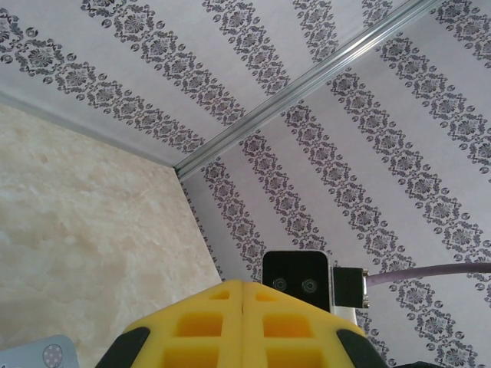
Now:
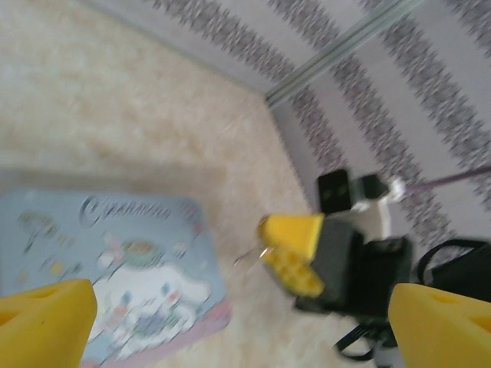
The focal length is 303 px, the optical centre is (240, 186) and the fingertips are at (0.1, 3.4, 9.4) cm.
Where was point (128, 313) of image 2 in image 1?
out of view
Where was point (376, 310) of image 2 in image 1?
out of view
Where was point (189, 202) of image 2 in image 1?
[57, 342]
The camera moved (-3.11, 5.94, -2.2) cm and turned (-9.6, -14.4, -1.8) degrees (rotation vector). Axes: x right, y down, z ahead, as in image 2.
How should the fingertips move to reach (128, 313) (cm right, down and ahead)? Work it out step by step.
Match in image 1: out of view, so can't triangulate
Estimated depth ≈ 21.0 cm
Right of the camera = (x - centre x) * depth / focal length = (128 - 240) * 21.0 / 303 = -7.8 cm
Down from the camera = (y - centre y) * depth / focal length = (313 - 186) * 21.0 / 303 = 8.8 cm
From the fingertips = (right, down, depth) - fingertips = (-7.8, 8.8, 21.0) - (0.1, 3.4, 9.4) = (-7.9, 5.4, 11.6) cm
If I closed now, would that point be between the fingertips? no
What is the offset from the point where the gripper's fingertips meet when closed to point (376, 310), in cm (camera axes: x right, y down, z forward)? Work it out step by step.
Match in image 1: out of view, so can't triangulate
Estimated depth ≈ 19.5 cm
Right of the camera ≈ 8.9 cm
Down from the camera ≈ 8.1 cm
From the fingertips = (right, down, depth) - fingertips = (8.9, 8.1, 19.5) - (0.1, 3.4, 9.4) = (8.8, 4.7, 10.1) cm
If I closed now, would that point be between the fingertips? no
